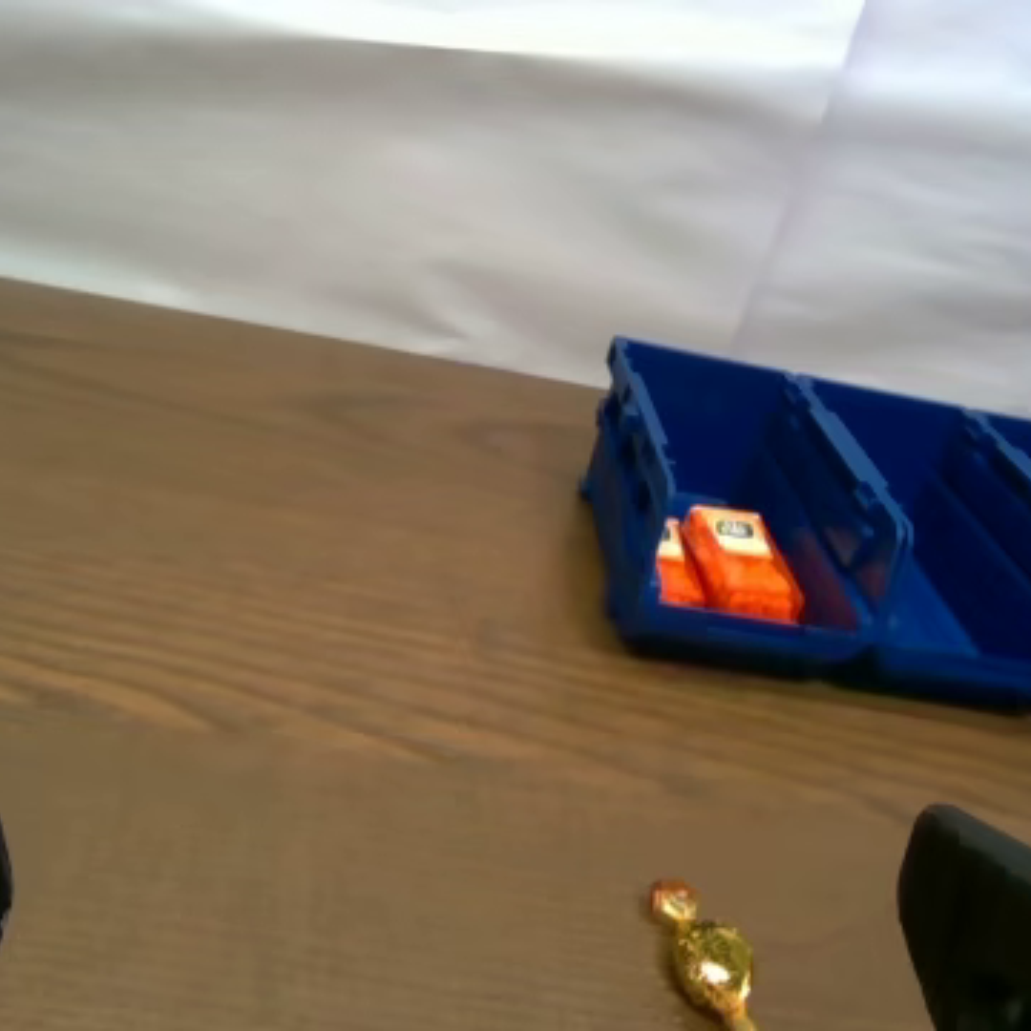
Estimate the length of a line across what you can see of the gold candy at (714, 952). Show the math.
Real span ≈ 2.4 cm
Endpoints: (671, 969), (746, 941)
Span in the image = sqrt((746 - 671)^2 + (969 - 941)^2) = 80 px
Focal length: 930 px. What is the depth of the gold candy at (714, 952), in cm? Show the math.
Distance from the camera = focal length * real span / span in the image = 930 * 2.4 / 80 = 27.9 cm
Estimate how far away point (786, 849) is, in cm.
31.5
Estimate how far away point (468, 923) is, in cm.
26.8
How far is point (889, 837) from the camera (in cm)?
32.8
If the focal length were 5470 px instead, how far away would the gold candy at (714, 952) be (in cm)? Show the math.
Distance from the camera = focal length * real span / span in the image = 5470 * 2.4 / 80 = 164.1 cm
